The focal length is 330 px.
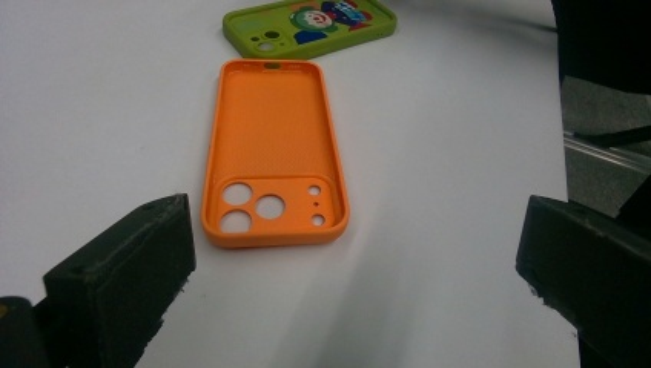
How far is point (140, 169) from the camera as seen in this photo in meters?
0.193

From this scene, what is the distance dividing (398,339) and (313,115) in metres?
0.149

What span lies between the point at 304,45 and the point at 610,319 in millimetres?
260

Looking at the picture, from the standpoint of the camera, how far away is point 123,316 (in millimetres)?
61

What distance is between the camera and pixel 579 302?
7.1 centimetres

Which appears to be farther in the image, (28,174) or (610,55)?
(610,55)

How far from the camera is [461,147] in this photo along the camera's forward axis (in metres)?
0.231

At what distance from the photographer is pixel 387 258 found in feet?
0.572

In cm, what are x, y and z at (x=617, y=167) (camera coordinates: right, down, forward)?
(107.2, -6.0, 121.3)

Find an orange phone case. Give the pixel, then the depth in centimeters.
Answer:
(274, 154), 20.7 centimeters

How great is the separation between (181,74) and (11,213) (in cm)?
13.7

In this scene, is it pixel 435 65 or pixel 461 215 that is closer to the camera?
pixel 461 215

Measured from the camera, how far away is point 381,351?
146 millimetres

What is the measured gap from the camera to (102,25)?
0.915 feet

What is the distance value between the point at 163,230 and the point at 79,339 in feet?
0.082

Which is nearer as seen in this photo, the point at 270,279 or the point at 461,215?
the point at 270,279

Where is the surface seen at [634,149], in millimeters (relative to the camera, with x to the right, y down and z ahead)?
(1197, -135, 1282)

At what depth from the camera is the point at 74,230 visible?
16.6 centimetres
